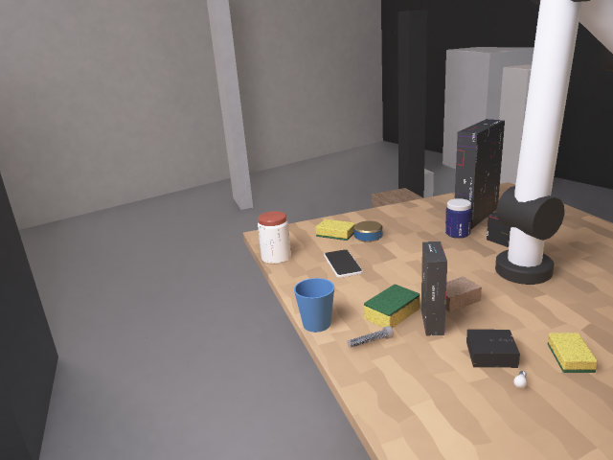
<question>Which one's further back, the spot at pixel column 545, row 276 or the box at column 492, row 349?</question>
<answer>The more distant is the spot at pixel column 545, row 276.</answer>
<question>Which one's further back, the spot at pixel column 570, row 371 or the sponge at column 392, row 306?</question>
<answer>The more distant is the sponge at column 392, row 306.</answer>
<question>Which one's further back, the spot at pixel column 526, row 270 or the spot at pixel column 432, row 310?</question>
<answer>The more distant is the spot at pixel column 526, row 270.</answer>
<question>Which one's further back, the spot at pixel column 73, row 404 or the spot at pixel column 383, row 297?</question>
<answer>The more distant is the spot at pixel column 73, row 404.</answer>
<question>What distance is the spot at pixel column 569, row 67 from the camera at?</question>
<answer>Roughly 40.3 inches from the viewpoint.</answer>
